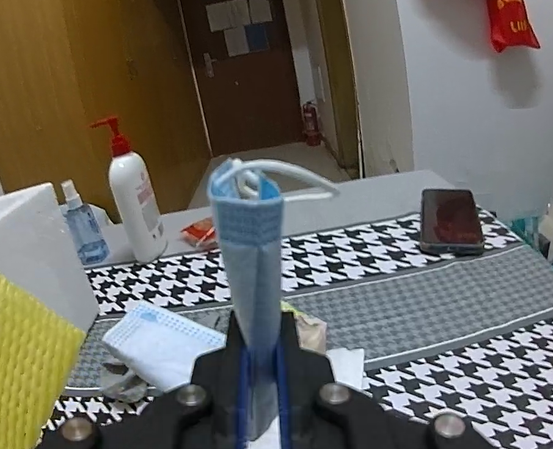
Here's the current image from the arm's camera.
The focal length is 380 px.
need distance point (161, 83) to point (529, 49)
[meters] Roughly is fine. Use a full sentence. The distance of point (161, 83) from point (529, 49) is about 2.4 m.
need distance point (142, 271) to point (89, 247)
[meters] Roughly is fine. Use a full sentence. The distance of point (142, 271) from point (89, 247) is about 0.1 m.
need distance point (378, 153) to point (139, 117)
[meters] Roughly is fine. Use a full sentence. The distance of point (378, 153) from point (139, 117) is about 1.4 m.
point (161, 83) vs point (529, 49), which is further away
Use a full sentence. Comparing how far point (161, 83) and point (529, 49) are from the camera, the farther is point (161, 83).
